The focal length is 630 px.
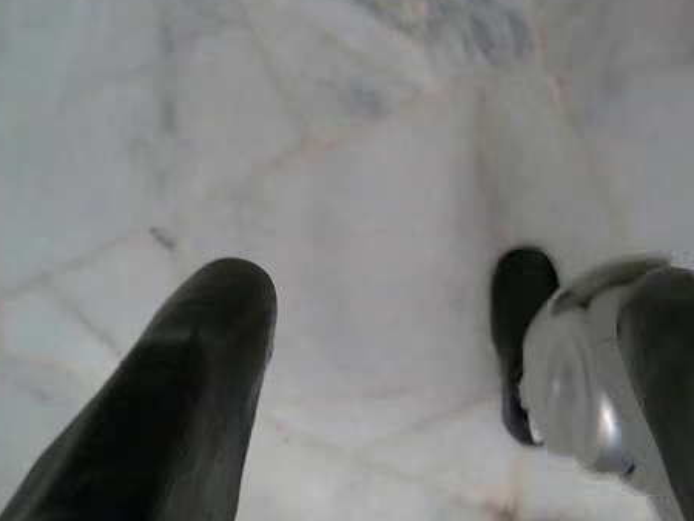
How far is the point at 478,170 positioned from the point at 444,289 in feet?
0.412

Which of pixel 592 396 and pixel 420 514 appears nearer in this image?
pixel 592 396

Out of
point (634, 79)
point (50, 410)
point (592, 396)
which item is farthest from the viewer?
point (50, 410)

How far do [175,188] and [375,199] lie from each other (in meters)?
0.215

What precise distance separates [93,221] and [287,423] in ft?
0.993

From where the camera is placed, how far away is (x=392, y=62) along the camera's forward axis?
25.17 inches

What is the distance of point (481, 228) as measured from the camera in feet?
2.053

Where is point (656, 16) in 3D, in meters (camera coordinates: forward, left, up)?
(0.597, -0.308, 0.244)

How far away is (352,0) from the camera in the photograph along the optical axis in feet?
2.119

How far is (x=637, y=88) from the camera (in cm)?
60.0

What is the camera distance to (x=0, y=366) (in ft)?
2.366

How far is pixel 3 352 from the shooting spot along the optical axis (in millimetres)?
720

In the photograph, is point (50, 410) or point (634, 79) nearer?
point (634, 79)

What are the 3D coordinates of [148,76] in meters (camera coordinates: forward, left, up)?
(0.685, 0.209, 0.195)

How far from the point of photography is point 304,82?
65.5 cm

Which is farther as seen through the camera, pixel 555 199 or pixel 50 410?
pixel 50 410

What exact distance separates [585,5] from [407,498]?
536 millimetres

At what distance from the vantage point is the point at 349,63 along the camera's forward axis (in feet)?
2.122

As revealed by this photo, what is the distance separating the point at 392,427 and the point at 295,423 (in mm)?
103

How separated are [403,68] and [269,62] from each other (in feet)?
0.460

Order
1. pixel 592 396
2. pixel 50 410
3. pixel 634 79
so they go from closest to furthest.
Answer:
pixel 592 396, pixel 634 79, pixel 50 410

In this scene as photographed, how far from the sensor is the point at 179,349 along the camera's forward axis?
7.5 cm

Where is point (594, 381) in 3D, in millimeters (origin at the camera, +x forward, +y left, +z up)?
(265, -109, -53)
